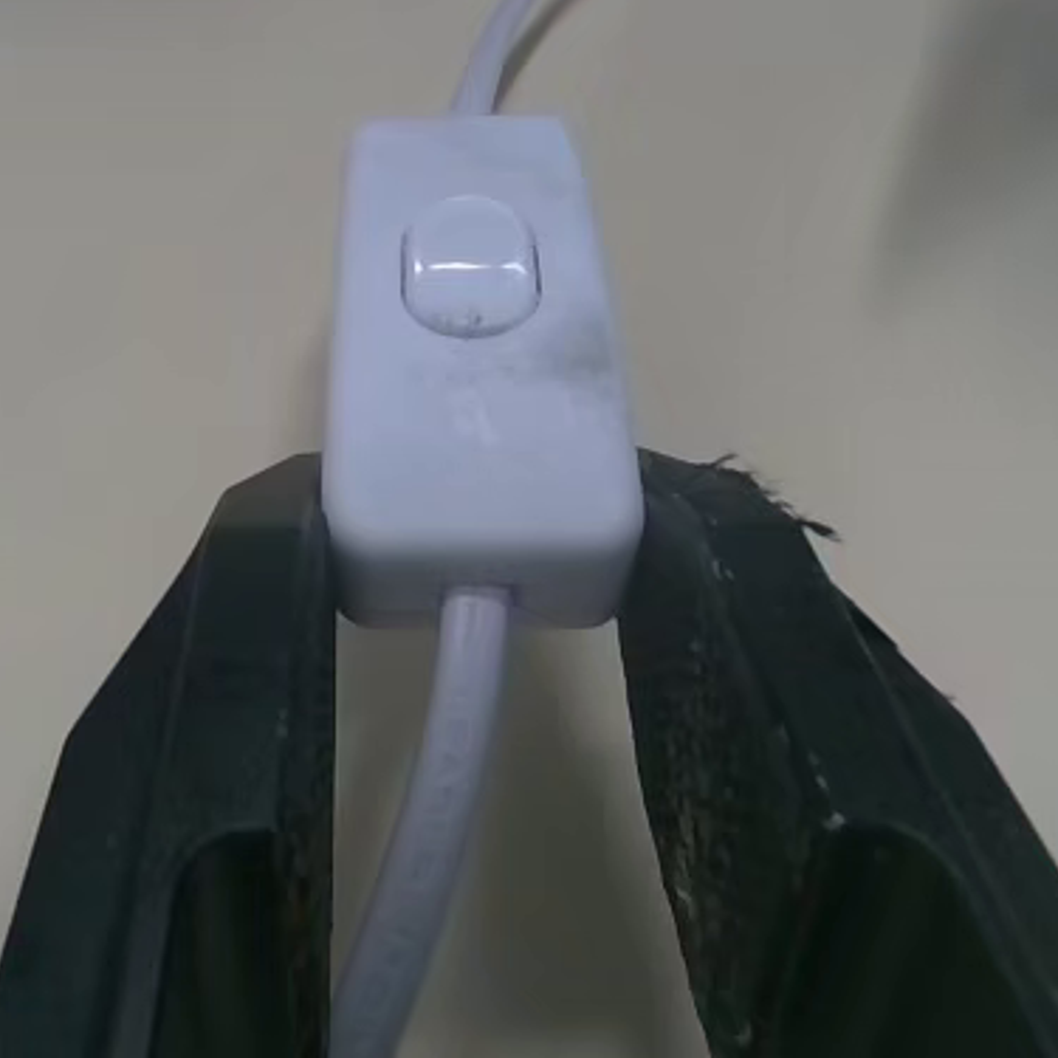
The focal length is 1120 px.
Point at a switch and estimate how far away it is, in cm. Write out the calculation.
Position in the image: (475, 328)
Opposite edges: (402, 266), (537, 266)
Size in pixels = 537 - 402 = 135 px
Real size: about 1.2 cm
Depth = focal length * real size / size in pixels = 1120 * 1.2 / 135 = 10.0 cm
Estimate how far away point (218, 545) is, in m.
0.077
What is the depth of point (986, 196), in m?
0.163
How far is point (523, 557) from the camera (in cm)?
8.0
